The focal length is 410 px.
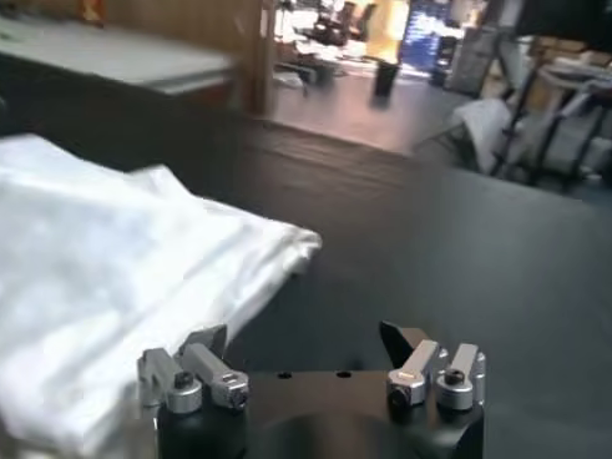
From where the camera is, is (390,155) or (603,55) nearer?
(390,155)

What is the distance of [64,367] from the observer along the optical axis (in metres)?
0.182

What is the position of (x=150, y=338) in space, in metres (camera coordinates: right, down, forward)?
(-0.082, 0.058, 0.211)

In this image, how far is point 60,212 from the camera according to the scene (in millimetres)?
271

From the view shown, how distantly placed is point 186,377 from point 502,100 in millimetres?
3968

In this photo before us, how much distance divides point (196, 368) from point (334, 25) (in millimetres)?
6348

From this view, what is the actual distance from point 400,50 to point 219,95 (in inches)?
214.83

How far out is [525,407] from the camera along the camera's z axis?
0.224 m

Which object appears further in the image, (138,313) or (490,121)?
(490,121)

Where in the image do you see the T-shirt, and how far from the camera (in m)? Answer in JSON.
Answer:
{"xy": [34, 287], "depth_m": 0.222}

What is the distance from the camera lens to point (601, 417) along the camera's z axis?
0.226m

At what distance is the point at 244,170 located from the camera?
441 millimetres

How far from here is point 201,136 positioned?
1.677ft

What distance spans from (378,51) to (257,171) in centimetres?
616.9

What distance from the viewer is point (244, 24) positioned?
131.6 centimetres

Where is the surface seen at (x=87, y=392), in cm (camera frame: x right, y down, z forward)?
(-10.2, 7.6, 18.4)

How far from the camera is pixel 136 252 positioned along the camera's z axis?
0.256 metres

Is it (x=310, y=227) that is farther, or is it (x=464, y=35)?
(x=464, y=35)
